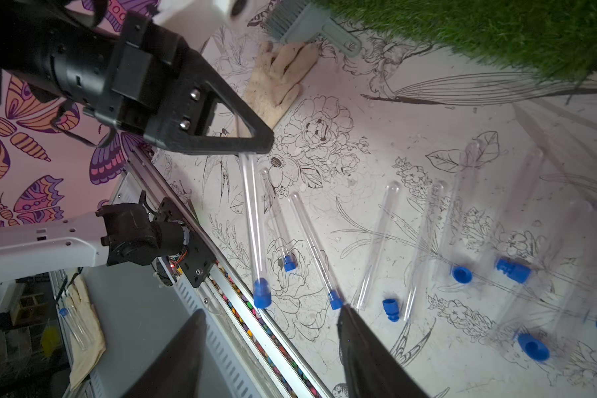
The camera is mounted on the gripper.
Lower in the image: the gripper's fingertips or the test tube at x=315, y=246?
The gripper's fingertips.
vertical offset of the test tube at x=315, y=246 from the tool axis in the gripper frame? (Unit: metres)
Down 0.12 meters.
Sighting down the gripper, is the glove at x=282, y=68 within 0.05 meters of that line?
Nope.
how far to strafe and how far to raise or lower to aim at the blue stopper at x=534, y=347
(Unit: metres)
Right 0.23 meters, down 0.11 meters.
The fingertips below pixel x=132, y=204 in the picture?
Yep.
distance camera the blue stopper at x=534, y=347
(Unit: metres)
0.20 meters.
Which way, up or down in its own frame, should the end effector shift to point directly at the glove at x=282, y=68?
Up.
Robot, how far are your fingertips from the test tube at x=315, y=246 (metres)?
0.23 meters.
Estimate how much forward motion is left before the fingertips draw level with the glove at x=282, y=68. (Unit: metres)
0.36 meters.
